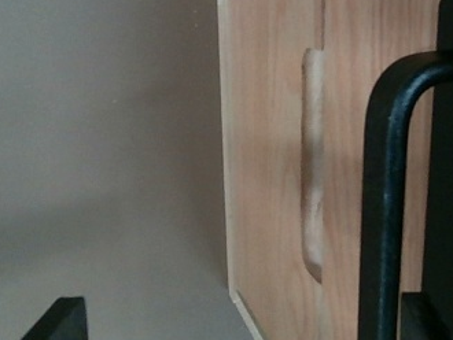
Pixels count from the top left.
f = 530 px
### How far is the black bar handle near (386, 224) laterally from where the fingertips are (centimetres)? Just the number. Positive means right.
4.2

### need the TCP aimed at the black bar handle near (386, 224), camera frame up or down?
up

### How far back from the lens is the black bar handle near (386, 224) (centimetres)? Just the number.
15.1

